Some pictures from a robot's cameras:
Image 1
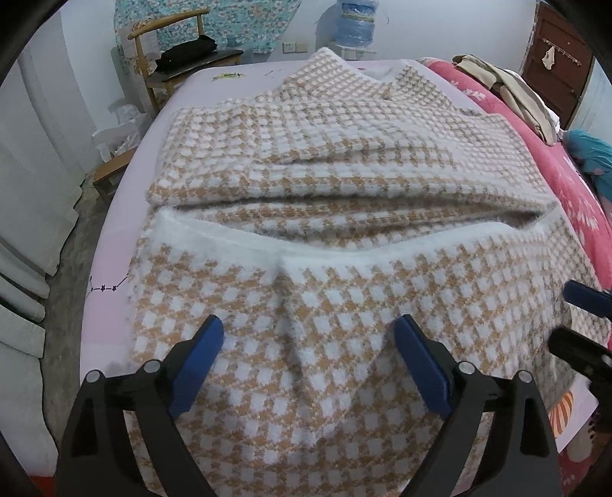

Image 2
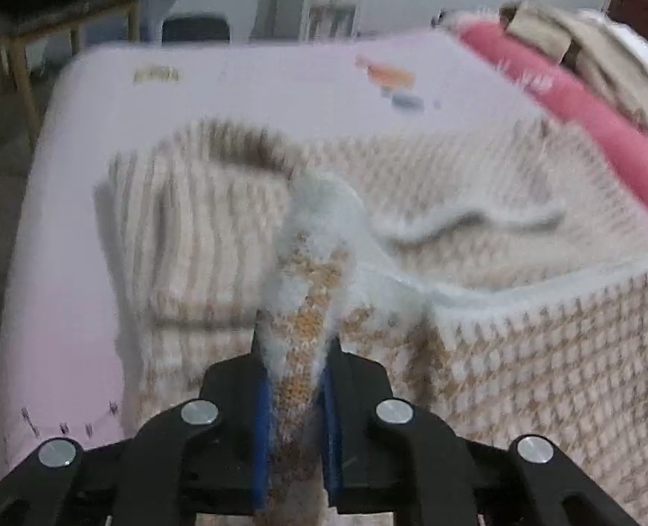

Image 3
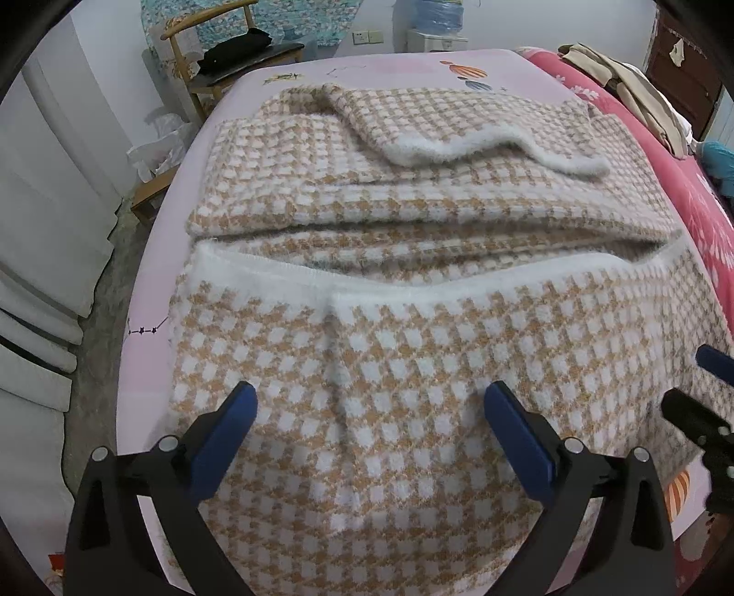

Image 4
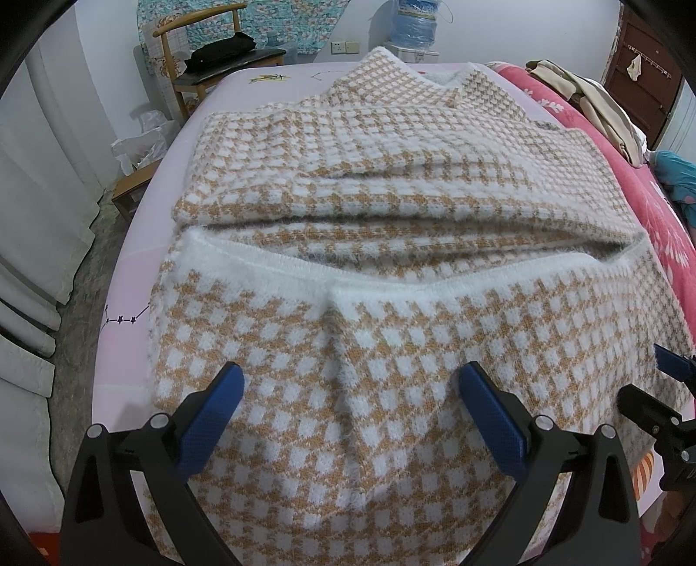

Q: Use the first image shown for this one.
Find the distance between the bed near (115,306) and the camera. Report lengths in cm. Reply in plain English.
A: That's 11.9 centimeters.
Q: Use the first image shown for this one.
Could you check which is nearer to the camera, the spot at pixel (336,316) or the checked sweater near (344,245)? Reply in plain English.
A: Should be the spot at pixel (336,316).
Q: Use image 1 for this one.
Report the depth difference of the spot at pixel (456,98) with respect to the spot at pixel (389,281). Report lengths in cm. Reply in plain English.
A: About 18.6 centimeters further away.
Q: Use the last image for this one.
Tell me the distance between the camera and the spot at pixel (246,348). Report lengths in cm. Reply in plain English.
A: Somewhere near 10.6 centimeters.
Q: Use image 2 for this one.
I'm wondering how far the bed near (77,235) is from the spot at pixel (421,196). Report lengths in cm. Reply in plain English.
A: I get 23.6 centimeters.
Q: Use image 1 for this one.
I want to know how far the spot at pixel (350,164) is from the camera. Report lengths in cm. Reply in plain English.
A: Estimated at 13.8 centimeters.
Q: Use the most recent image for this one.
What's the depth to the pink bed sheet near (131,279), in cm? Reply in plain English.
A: I'd say 13.7 centimeters.
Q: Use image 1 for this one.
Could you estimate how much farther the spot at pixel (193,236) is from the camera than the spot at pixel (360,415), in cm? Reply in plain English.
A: That's about 2.1 centimeters.
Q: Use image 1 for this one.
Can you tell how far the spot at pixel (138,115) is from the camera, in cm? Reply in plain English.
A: I'd estimate 90.1 centimeters.
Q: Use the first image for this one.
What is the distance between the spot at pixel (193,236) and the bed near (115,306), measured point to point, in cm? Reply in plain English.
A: Around 8.6 centimeters, point to point.
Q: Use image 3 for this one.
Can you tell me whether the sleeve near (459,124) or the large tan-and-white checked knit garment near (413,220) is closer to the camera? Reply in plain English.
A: Closer: the large tan-and-white checked knit garment
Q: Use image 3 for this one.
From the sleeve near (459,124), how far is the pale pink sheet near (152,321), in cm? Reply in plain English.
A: Approximately 24.3 centimeters.
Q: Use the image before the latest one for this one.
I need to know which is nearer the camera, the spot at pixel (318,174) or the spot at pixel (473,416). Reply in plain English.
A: The closer one is the spot at pixel (473,416).
